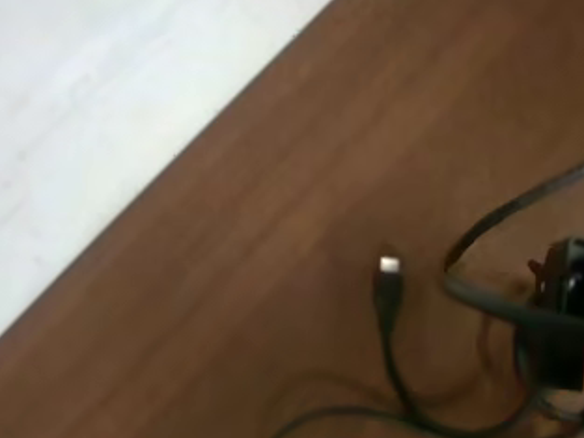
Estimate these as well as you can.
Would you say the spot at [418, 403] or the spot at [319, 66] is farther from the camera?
the spot at [319, 66]
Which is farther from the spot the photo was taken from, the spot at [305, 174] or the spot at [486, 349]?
the spot at [305, 174]
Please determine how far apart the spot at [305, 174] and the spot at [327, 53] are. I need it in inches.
4.6 in
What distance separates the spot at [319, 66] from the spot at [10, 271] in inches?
12.1 in
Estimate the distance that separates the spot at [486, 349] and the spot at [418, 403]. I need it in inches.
2.4 in
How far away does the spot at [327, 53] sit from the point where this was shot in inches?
21.3 in
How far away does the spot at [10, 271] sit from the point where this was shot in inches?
18.6 in
